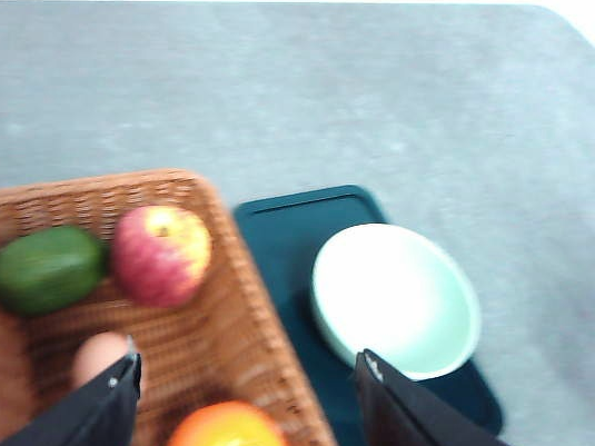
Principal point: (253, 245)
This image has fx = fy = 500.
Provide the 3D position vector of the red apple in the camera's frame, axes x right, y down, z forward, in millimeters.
-63, 6, 349

